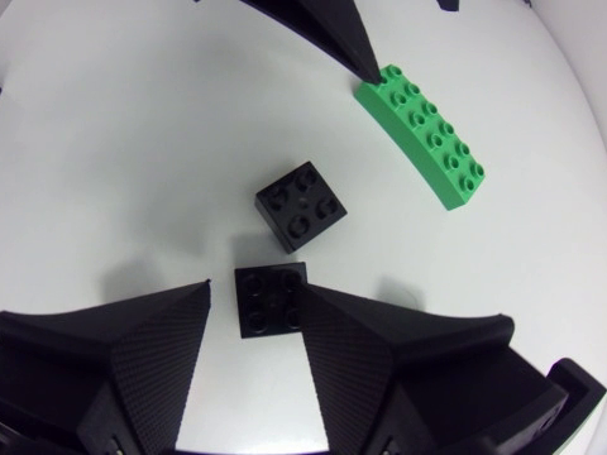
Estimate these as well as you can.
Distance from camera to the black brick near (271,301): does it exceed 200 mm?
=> No.
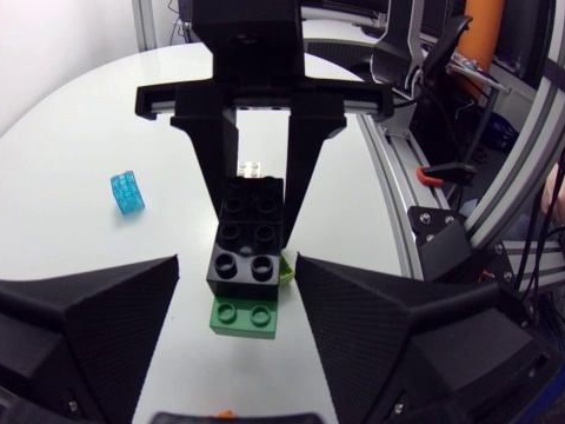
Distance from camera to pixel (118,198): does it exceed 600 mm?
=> No.
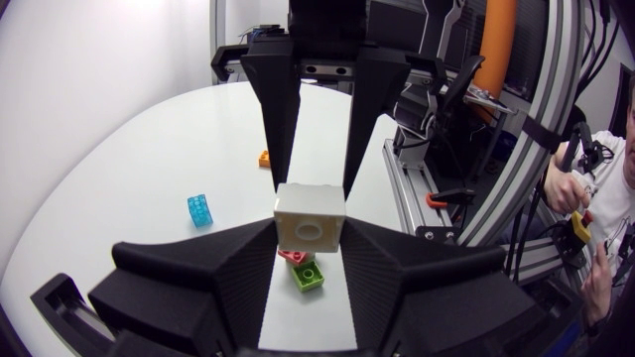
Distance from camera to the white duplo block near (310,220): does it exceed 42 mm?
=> Yes.
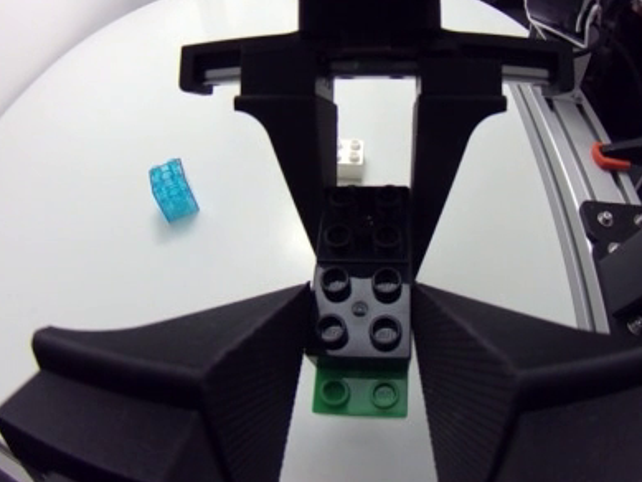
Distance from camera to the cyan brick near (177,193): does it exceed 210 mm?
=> Yes.
